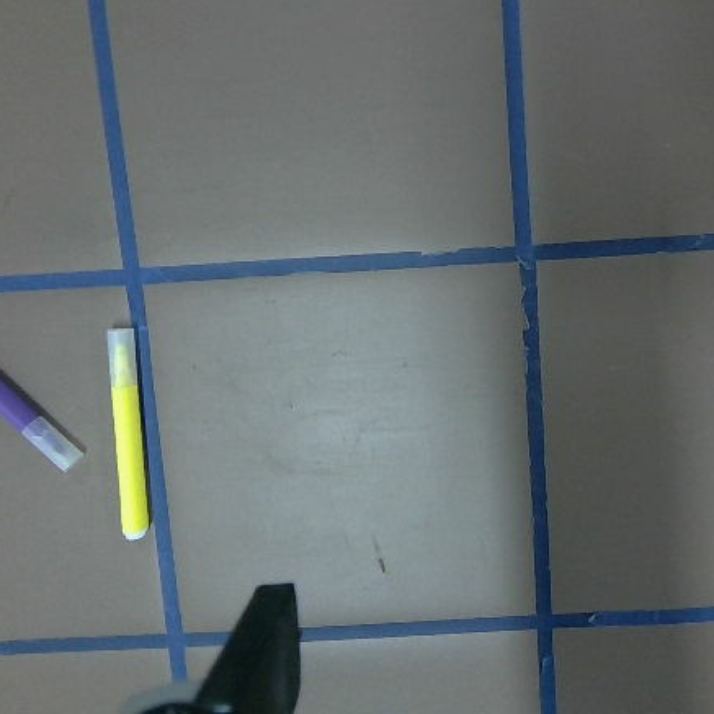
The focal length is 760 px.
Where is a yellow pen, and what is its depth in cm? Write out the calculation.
Position in the image: (121, 339)
Opposite edges: (120, 328), (136, 538)
Size in the image = sqrt((136 - 120)**2 + (538 - 328)**2) = 211 px
Actual size ~ 13.3 cm
Depth = focal length * actual size / size in the image = 760 * 13.3 / 211 = 47.9 cm
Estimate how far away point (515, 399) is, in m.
0.472
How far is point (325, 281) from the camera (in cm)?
46.2
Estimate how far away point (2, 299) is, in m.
0.465
